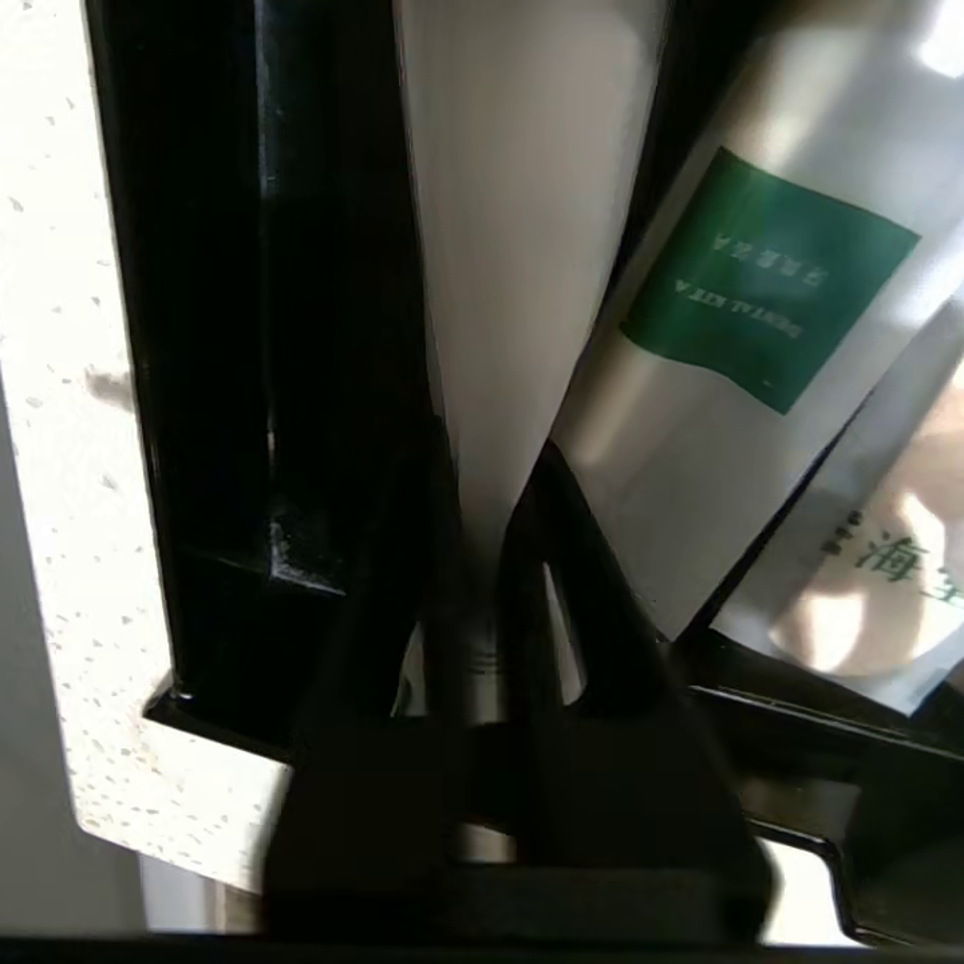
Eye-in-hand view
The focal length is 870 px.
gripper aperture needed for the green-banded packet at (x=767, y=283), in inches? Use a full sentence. A gripper closing on the green-banded packet at (x=767, y=283) needs an opening of about 1.1 in.
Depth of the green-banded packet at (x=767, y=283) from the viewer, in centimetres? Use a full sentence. In camera coordinates, the green-banded packet at (x=767, y=283) has a depth of 11.5 cm.
